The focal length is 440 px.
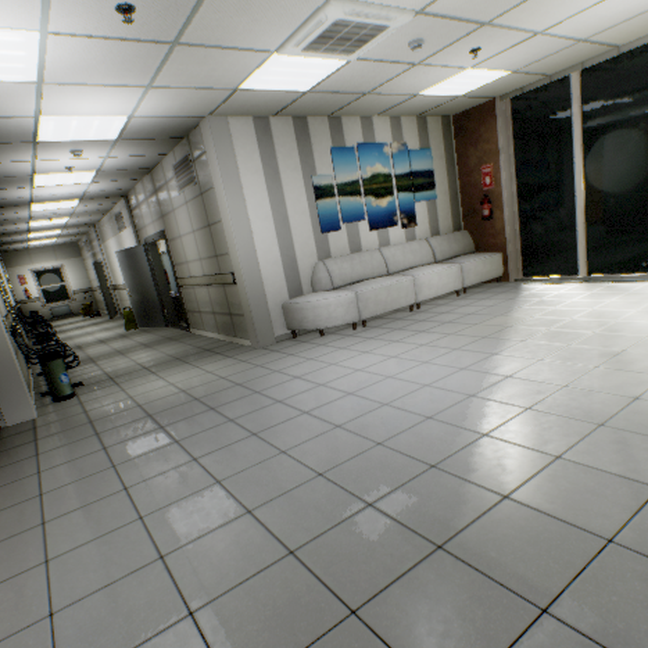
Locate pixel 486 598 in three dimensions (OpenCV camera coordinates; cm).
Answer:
(62, 106, 162)

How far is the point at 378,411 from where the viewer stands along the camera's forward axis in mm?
3596

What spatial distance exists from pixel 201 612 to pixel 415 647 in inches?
36.1

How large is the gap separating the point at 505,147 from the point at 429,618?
840 centimetres

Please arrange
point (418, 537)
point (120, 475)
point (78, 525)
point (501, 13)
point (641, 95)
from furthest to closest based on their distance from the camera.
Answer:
point (641, 95), point (501, 13), point (120, 475), point (78, 525), point (418, 537)

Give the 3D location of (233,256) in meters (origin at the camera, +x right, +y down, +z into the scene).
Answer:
(-1.33, -0.98, 6.74)

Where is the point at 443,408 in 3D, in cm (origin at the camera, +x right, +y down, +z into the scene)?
(94, 67, 341)

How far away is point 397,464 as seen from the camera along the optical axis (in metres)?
2.72

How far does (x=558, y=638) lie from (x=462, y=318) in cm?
519

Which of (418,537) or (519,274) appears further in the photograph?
(519,274)

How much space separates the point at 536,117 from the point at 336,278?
445cm

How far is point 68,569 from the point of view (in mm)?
2302

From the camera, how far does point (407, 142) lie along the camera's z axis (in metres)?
8.31

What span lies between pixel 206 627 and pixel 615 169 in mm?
8038

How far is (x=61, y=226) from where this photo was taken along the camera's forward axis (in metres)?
14.9

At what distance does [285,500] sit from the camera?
2.56 metres

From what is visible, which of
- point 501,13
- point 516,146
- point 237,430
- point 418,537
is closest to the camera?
point 418,537

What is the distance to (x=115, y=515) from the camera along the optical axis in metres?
2.76

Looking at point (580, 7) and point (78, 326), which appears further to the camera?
point (78, 326)

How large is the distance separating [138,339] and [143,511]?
813 centimetres

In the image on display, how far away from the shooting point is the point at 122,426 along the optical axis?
4416mm

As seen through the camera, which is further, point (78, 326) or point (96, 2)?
point (78, 326)

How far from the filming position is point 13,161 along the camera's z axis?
6.84m
